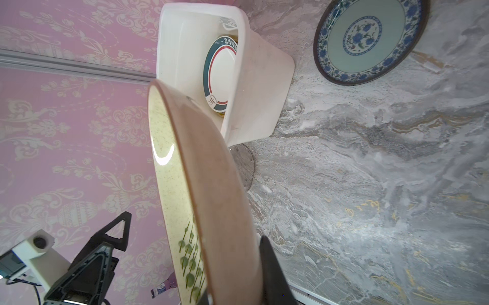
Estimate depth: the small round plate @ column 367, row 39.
About 27.7 cm.
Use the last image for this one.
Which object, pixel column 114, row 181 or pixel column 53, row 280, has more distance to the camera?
Pixel column 114, row 181.
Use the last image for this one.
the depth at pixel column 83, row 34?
About 51.8 cm.
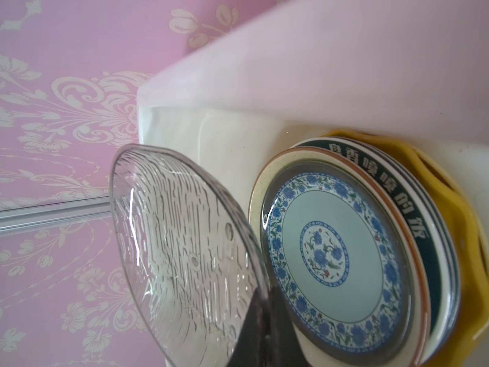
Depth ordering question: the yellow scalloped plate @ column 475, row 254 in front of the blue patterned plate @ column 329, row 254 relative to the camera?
Yep.
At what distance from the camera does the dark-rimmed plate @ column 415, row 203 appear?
About 11.2 cm.
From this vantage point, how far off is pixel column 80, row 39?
About 18.6 cm.
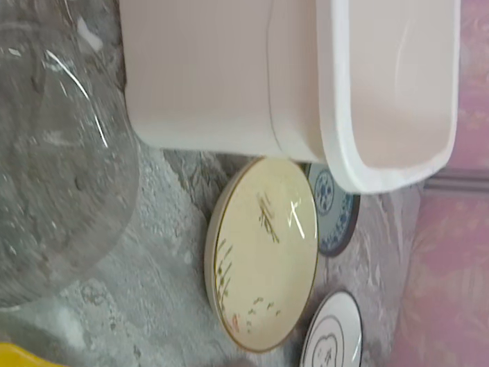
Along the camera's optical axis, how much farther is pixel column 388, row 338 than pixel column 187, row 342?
About 40.6 cm.
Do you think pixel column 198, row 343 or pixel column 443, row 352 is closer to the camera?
Pixel column 198, row 343.
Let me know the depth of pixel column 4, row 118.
About 27.4 cm.
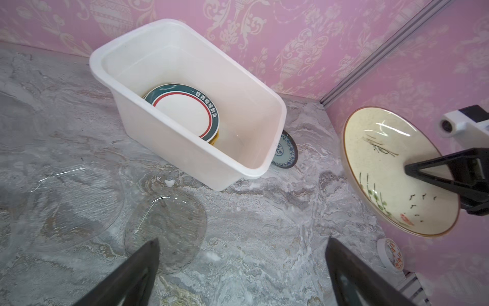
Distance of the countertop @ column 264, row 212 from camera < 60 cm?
Yep.
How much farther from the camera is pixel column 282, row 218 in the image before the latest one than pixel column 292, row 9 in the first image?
13.4 cm.
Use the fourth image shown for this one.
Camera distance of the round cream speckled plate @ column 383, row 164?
About 26.5 cm.
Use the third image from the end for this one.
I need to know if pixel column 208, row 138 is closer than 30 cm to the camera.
Yep.
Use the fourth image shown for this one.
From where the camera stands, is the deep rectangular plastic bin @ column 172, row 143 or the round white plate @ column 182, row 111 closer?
The deep rectangular plastic bin.
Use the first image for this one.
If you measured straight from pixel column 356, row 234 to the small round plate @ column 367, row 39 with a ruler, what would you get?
About 31.9 cm.
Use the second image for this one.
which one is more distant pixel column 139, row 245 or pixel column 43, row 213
Pixel column 43, row 213.
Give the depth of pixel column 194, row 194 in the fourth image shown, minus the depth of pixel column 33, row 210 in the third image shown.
12.2 cm.
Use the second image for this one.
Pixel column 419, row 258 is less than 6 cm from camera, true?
Nope.
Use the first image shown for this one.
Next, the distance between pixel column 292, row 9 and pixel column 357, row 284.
About 53.5 cm.
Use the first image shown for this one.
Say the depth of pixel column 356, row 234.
About 32.2 cm.
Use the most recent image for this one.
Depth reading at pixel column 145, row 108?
About 26.1 cm.
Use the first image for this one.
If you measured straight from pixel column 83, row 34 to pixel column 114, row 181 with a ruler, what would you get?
About 47.1 cm.
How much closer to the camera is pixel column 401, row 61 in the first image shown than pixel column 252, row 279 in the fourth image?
14.2 cm.
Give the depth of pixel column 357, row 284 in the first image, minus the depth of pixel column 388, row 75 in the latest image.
-34.5 cm.
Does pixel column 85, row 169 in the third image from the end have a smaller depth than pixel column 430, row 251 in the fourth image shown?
Yep.
